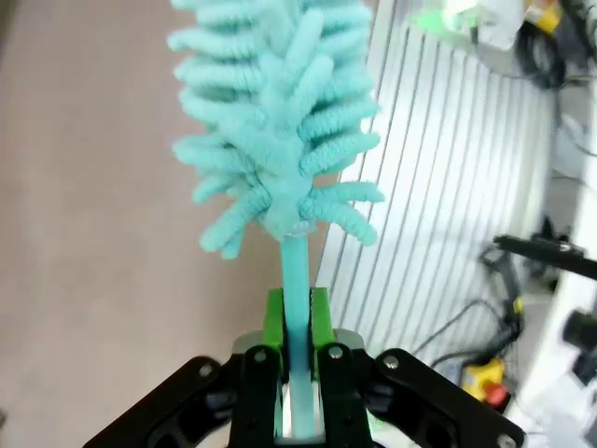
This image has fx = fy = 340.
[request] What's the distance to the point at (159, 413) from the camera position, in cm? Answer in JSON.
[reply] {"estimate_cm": 7.9}
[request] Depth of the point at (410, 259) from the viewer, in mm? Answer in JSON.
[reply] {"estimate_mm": 534}
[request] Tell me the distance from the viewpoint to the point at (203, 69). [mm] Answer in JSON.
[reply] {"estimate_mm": 106}
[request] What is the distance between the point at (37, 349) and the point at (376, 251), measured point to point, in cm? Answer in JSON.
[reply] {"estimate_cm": 49.6}
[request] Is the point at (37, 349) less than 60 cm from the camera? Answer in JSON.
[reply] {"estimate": true}
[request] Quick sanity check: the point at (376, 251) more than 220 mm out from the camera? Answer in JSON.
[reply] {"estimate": true}
